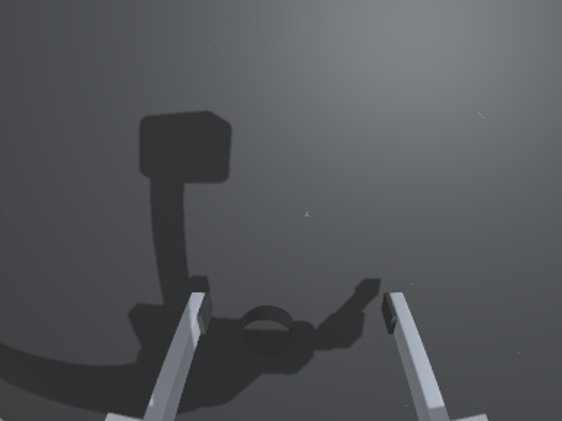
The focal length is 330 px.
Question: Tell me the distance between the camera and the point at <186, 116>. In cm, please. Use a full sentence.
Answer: Looking through the camera, the point at <186, 116> is about 14.0 cm away.

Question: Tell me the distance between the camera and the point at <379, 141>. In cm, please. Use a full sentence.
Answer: Looking through the camera, the point at <379, 141> is about 13.7 cm away.

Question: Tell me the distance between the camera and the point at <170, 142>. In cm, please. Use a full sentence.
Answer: Looking through the camera, the point at <170, 142> is about 14.6 cm away.

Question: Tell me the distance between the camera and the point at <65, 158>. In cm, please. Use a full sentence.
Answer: Looking through the camera, the point at <65, 158> is about 15.3 cm away.

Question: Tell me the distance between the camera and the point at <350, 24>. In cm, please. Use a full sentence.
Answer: Looking through the camera, the point at <350, 24> is about 11.9 cm away.

